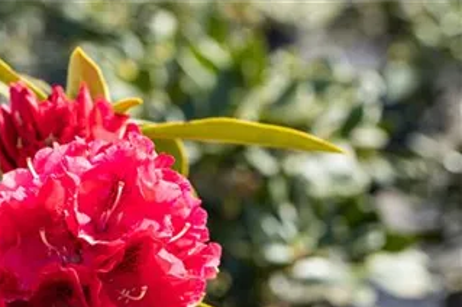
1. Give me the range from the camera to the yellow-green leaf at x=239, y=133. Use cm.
138.6 centimetres
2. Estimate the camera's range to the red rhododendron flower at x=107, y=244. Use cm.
117.0 centimetres
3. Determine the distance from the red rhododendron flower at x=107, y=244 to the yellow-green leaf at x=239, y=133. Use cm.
24.6 centimetres
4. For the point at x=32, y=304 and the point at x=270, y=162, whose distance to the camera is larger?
the point at x=270, y=162
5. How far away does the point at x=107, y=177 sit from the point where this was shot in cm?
118.3 centimetres
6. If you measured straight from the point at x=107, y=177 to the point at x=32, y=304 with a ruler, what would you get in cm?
8.8 centimetres
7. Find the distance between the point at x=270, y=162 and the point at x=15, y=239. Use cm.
139.0 centimetres
